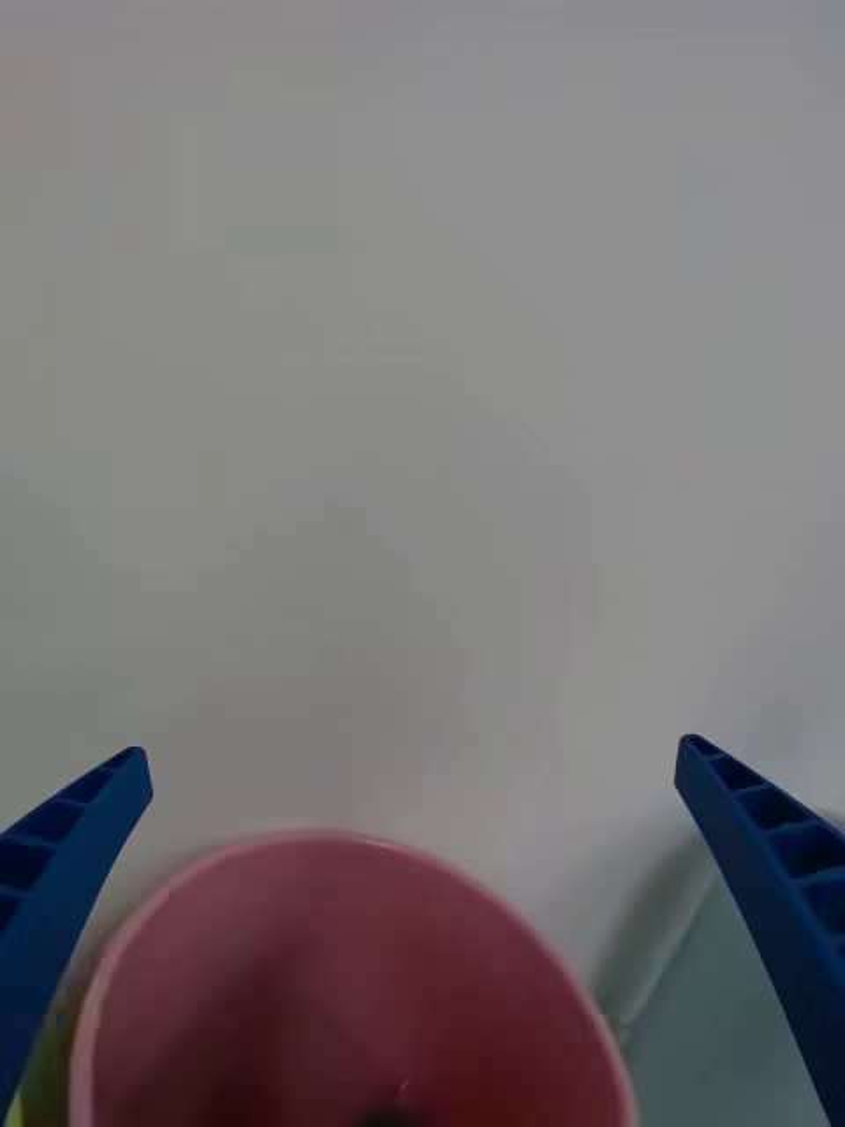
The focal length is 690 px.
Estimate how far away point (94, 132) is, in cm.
15.6
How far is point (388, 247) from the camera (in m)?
0.20
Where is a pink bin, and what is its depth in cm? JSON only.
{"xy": [280, 979], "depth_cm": 27.8}
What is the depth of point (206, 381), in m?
0.19
